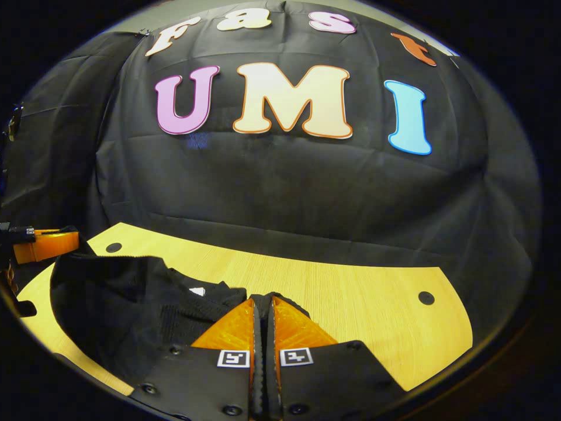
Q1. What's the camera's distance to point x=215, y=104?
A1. The image puts point x=215, y=104 at a depth of 0.518 meters.

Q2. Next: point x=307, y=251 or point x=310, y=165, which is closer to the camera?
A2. Weighing point x=307, y=251 against point x=310, y=165 for camera distance, the nearer is point x=310, y=165.

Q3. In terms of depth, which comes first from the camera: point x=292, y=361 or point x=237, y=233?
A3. Of point x=292, y=361 and point x=237, y=233, the shallower in depth is point x=292, y=361.

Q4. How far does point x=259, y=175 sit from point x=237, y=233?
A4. A string stretched from point x=237, y=233 to point x=259, y=175 would measure 0.243 meters.

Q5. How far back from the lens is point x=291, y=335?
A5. Along the camera's viewing axis, point x=291, y=335 is 0.081 meters out.

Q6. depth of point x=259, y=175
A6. The camera is separated from point x=259, y=175 by 0.581 meters.

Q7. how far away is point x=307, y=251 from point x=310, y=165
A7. The estimated distance from point x=307, y=251 to point x=310, y=165 is 0.328 meters.

